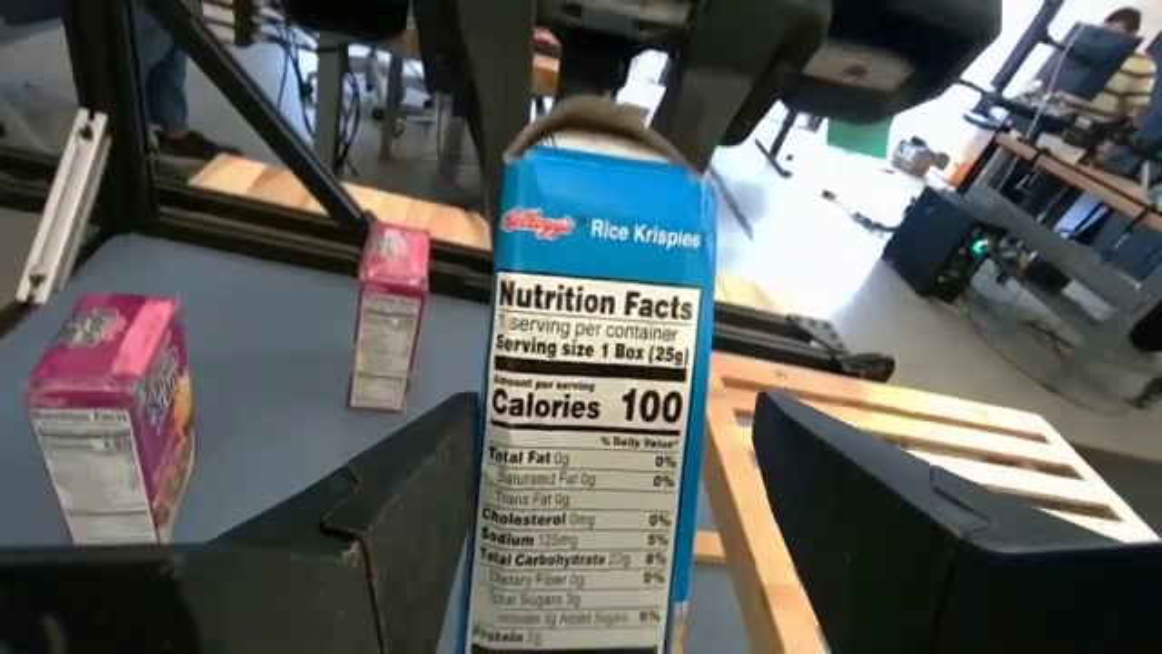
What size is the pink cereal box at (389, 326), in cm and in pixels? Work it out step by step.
True span ~ 13.5 cm
Endpoints: (382, 410), (398, 225)
Apparent span = sqrt((398 - 382)**2 + (410 - 225)**2) = 186 px
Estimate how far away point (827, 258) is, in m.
3.258
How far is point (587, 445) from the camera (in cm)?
9.6
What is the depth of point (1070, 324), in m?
2.919
